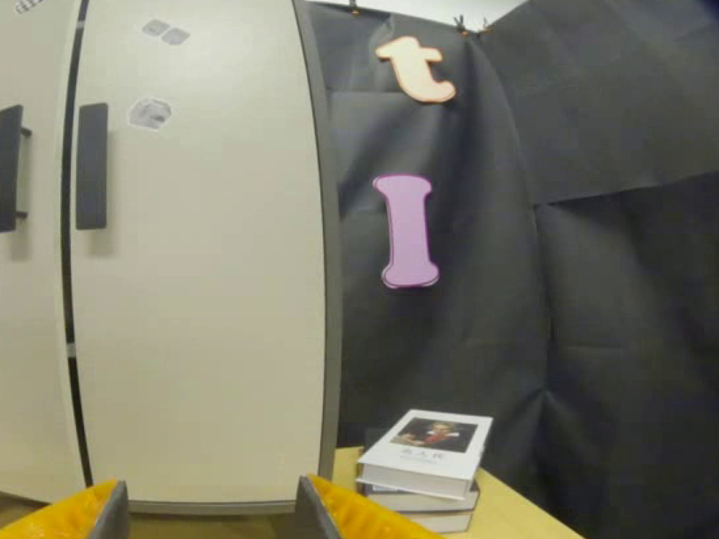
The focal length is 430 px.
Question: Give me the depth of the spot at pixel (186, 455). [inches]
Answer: 14.1in.

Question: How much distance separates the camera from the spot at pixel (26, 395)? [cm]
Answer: 29.7cm.

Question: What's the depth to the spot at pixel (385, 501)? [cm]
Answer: 53.1cm.

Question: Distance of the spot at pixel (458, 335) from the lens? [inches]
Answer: 40.8in.

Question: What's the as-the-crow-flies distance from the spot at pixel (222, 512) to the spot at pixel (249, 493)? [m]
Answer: 0.042m.

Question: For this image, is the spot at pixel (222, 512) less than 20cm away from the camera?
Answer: No.

